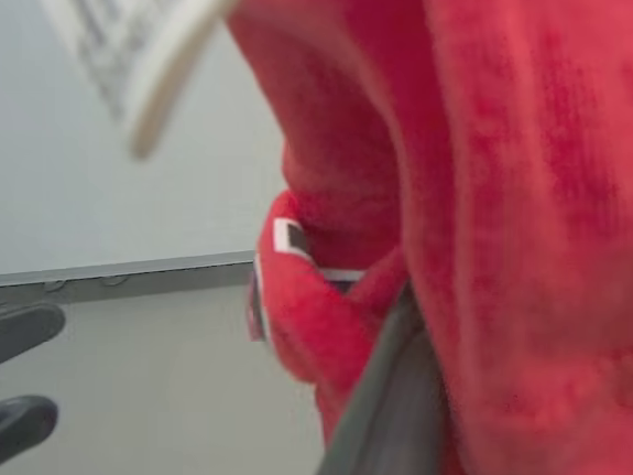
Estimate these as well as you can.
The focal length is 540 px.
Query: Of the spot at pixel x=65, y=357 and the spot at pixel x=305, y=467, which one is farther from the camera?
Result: spot at pixel x=65, y=357
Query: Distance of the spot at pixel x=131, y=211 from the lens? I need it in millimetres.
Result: 836
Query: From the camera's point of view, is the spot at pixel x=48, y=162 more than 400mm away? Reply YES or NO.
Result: YES.
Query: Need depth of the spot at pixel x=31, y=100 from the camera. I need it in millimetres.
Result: 743
